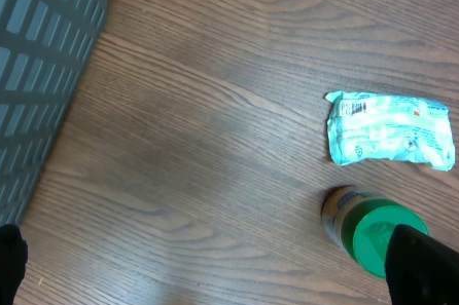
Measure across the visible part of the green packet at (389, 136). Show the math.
Actual size ~ 6.6 cm
Edges: (388, 159), (391, 95)
Size in the image = sqrt((391 - 388)**2 + (159 - 95)**2) = 64 px
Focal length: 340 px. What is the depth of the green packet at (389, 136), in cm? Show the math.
Distance from the camera = focal length * actual size / size in the image = 340 * 6.6 / 64 = 35.1 cm
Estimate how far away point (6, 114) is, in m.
0.231
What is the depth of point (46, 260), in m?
0.401
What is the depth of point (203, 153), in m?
0.381
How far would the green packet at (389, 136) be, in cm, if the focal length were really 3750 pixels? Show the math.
Distance from the camera = focal length * actual size / size in the image = 3750 * 6.6 / 64 = 386.7 cm
